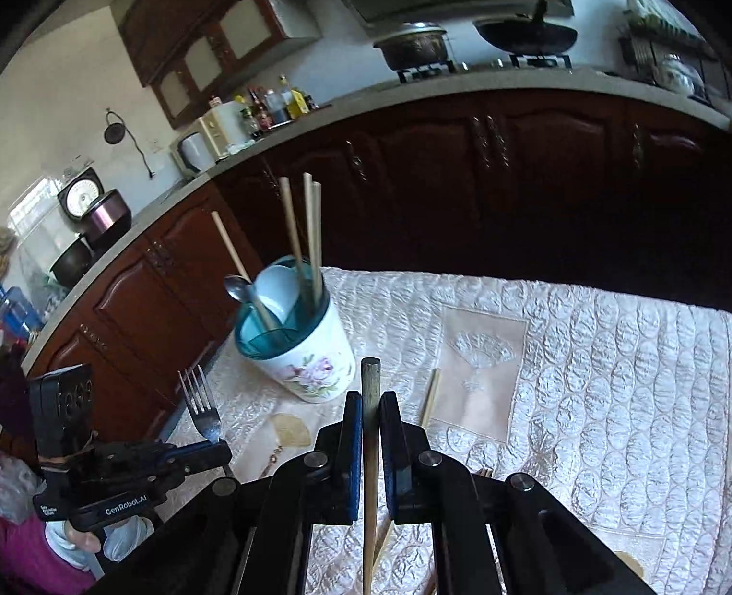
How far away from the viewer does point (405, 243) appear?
1.05 metres

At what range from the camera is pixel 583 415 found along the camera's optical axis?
0.21m

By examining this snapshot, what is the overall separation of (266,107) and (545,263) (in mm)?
1348

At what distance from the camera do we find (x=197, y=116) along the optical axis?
1.39 metres

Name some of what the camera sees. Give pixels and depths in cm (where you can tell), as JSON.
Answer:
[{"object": "metal spoon", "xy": [237, 287], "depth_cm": 32.1}, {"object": "chopstick", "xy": [371, 465]}]

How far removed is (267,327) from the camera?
0.34 metres

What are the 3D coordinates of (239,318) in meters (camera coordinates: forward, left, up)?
(0.324, 0.148, -0.023)

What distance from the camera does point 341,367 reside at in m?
0.33

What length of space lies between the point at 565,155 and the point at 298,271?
2.386 ft

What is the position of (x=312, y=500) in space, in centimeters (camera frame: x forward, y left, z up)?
(6.5, 1.5, -5.4)

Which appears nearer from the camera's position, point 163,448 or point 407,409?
point 163,448

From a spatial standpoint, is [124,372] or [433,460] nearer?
[433,460]

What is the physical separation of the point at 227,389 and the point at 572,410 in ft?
1.51

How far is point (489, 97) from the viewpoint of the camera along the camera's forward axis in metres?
0.57

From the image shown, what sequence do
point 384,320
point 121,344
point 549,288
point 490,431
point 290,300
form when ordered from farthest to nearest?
point 121,344 > point 384,320 > point 290,300 > point 549,288 > point 490,431

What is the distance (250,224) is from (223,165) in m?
0.33

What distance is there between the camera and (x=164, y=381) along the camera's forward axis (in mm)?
1062

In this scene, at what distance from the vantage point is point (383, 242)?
108.6cm
